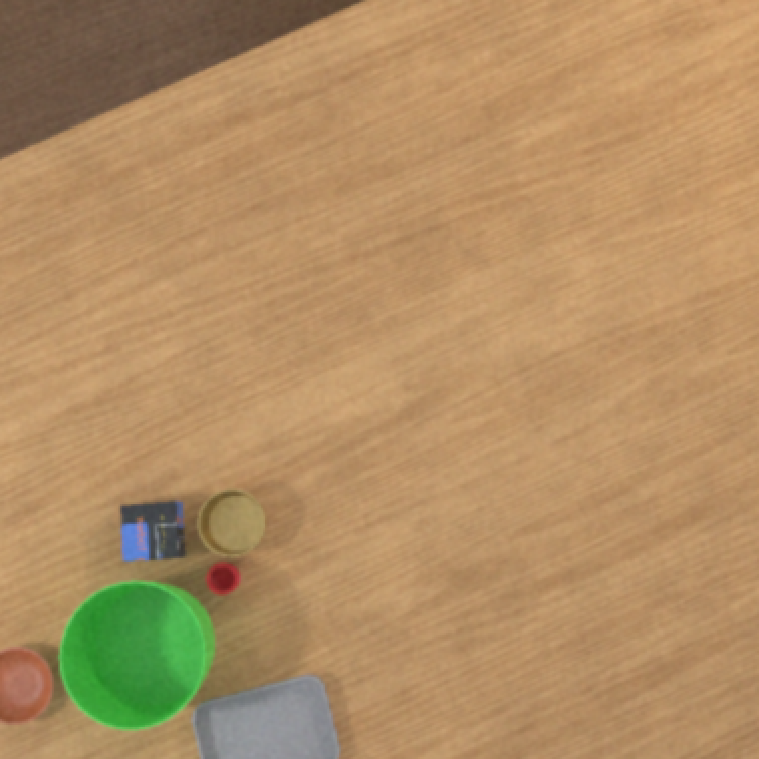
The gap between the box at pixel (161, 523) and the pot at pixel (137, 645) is 0.024 m.
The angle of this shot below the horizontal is 79°.
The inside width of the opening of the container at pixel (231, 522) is 0.072 m.
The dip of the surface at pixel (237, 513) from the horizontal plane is 0°.
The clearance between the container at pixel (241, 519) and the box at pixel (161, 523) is 0.024 m.
